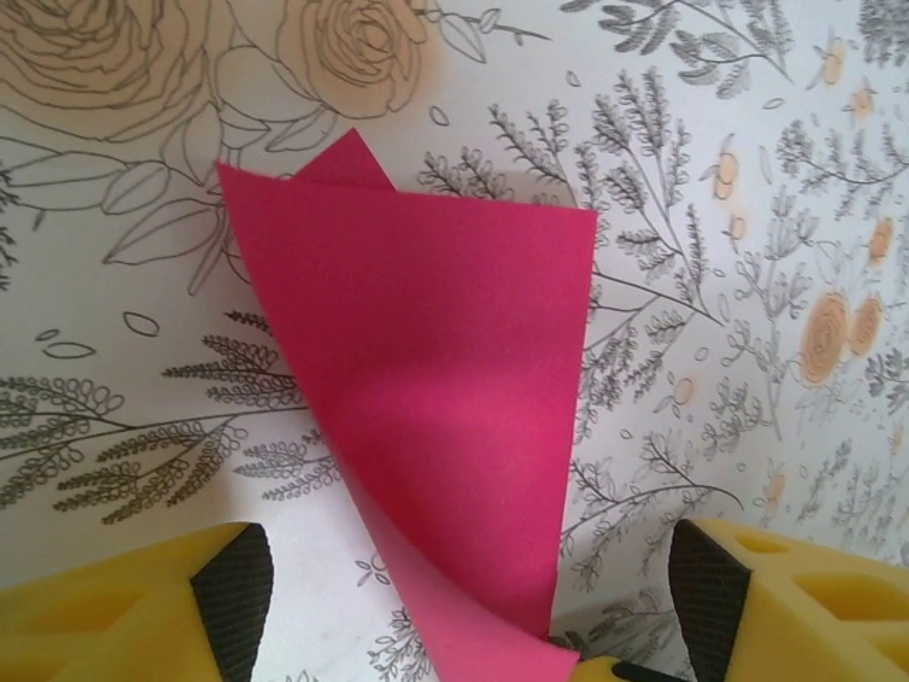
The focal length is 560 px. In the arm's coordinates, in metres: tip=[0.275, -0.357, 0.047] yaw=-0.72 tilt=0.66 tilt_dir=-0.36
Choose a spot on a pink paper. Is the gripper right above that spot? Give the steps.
Pink paper: at (455, 385)
Spot straight below the gripper: (387, 480)
Offset right in the picture ≈ 0.015 m
Offset up in the picture ≈ 0.019 m
Picture right, in the arm's axes = (cos(yaw), sin(yaw)) = (cos(-0.72), sin(-0.72)) = (0.752, -0.659)
Picture up, in the arm's axes = (-sin(yaw), cos(yaw)) = (0.659, 0.752)
Move = offset right × picture right + offset up × picture up = 0.015 × (0.752, -0.659) + 0.019 × (0.659, 0.752) = (0.024, 0.004) m
Target = tip + move = (0.275, -0.357) + (0.024, 0.004) = (0.299, -0.353) m
Length of the move = √(0.024² + 0.004²) = 0.024 m
Lined up (within 0.02 m)? 0.024 ≥ 0.02, so no
